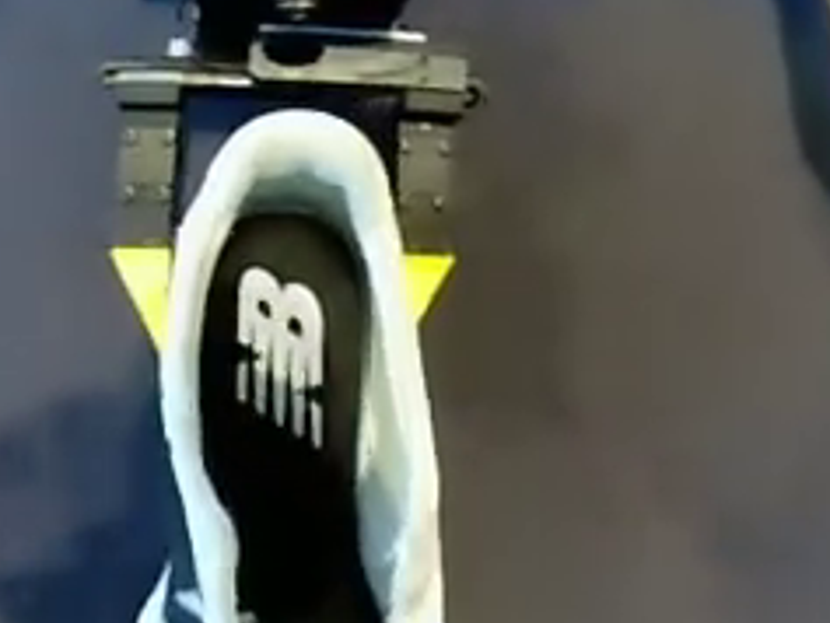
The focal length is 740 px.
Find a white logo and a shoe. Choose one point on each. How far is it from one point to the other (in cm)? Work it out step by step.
White logo: pixel (281, 323), depth ≈ 25.1 cm
Shoe: pixel (299, 432), depth ≈ 25.1 cm
Offset in the image plane ≈ 3.8 cm
Depth offset = 25.1 - 25.1 = 0.0 cm
Total distance = √(offset in the image plane² + depth offset²) = √(3.8² + 0.0²) = 3.8 cm
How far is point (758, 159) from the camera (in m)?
0.370
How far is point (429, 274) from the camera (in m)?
0.256
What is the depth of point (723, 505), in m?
0.334
